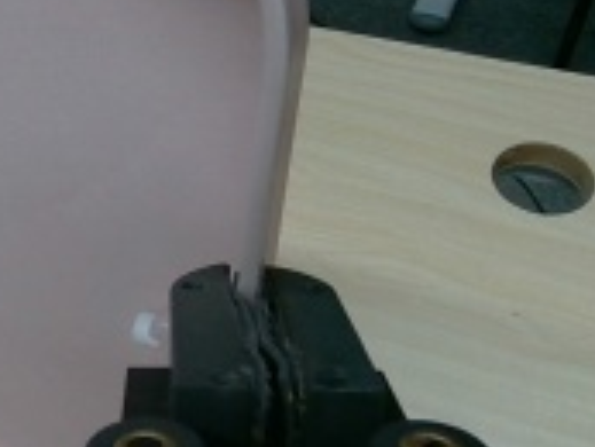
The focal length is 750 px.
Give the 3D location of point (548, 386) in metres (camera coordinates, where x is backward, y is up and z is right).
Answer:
(-0.334, -0.070, 0.105)

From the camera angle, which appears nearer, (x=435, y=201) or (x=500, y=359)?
(x=500, y=359)

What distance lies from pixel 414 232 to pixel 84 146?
255 mm

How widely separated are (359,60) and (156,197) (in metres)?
0.342

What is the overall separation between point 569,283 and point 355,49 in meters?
0.193

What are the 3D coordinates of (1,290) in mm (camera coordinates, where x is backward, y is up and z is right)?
(-168, -16, -70)

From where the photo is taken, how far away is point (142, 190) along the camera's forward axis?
0.145 m

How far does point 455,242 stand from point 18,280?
257 mm

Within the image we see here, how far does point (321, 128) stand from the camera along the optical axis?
1.411 ft

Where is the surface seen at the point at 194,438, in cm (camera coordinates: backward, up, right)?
(-7.0, -2.1, -1.0)

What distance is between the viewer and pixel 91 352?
164mm

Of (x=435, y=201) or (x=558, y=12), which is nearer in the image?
(x=435, y=201)

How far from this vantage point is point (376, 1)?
155.2 cm

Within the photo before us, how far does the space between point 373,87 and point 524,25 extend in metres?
1.144

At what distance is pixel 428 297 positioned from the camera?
36.1cm

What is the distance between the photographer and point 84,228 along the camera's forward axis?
156 millimetres

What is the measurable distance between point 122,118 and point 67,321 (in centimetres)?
5.1

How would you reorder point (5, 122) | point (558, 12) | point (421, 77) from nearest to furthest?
point (5, 122), point (421, 77), point (558, 12)

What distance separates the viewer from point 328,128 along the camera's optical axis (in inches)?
16.93

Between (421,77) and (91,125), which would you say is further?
(421,77)

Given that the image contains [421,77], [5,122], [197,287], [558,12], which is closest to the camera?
[197,287]

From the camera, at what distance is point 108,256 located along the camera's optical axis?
155 mm

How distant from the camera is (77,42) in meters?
0.144
